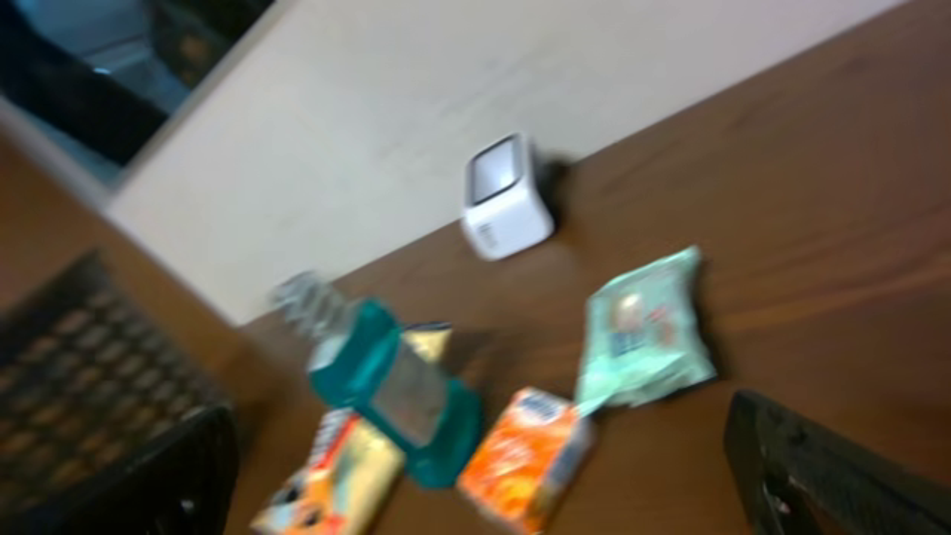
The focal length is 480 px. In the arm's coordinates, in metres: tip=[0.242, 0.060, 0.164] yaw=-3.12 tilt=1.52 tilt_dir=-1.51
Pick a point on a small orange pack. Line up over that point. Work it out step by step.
Small orange pack: pixel (529, 454)
Where the gripper would land: below the picture
Offset right in the picture ≈ -0.063 m
Offset up in the picture ≈ 0.127 m
Picture right, in the arm's axes = (cos(yaw), sin(yaw)) = (cos(-3.12), sin(-3.12)) = (-1.000, -0.022)
Picture up, in the arm's axes = (-sin(yaw), cos(yaw)) = (0.022, -1.000)
Move = offset right * picture right + offset up * picture up = -0.063 * (-1.000, -0.022) + 0.127 * (0.022, -1.000) = (0.066, -0.126) m
New position = tip + move = (0.242, 0.060) + (0.066, -0.126) = (0.308, -0.066) m
Distance to move = sqrt(0.066^2 + (-0.126)^2) = 0.142 m
Lined up already (within 0.02 m)? 0.142 >= 0.02, so no
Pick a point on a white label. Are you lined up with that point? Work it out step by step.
White label: pixel (410, 394)
Where the gripper would land: below the picture
Offset right in the picture ≈ -0.121 m
Offset up in the picture ≈ 0.172 m
Picture right, in the arm's axes = (cos(yaw), sin(yaw)) = (cos(-3.12), sin(-3.12)) = (-1.000, -0.022)
Picture up, in the arm's axes = (-sin(yaw), cos(yaw)) = (0.022, -1.000)
Move = offset right * picture right + offset up * picture up = -0.121 * (-1.000, -0.022) + 0.172 * (0.022, -1.000) = (0.125, -0.169) m
New position = tip + move = (0.242, 0.060) + (0.125, -0.169) = (0.367, -0.109) m
Distance to move = sqrt(0.125^2 + (-0.169)^2) = 0.210 m
Lined up (within 0.02 m)? 0.210 >= 0.02, so no
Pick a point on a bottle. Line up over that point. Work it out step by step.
Bottle: pixel (372, 376)
Where the gripper would land: below the picture
Offset right in the picture ≈ -0.125 m
Offset up in the picture ≈ 0.163 m
Picture right, in the arm's axes = (cos(yaw), sin(yaw)) = (cos(-3.12), sin(-3.12)) = (-1.000, -0.022)
Picture up, in the arm's axes = (-sin(yaw), cos(yaw)) = (0.022, -1.000)
Move = offset right * picture right + offset up * picture up = -0.125 * (-1.000, -0.022) + 0.163 * (0.022, -1.000) = (0.129, -0.160) m
New position = tip + move = (0.242, 0.060) + (0.129, -0.160) = (0.371, -0.100) m
Distance to move = sqrt(0.129^2 + (-0.160)^2) = 0.206 m
Lined up already (within 0.02 m)? 0.206 >= 0.02, so no
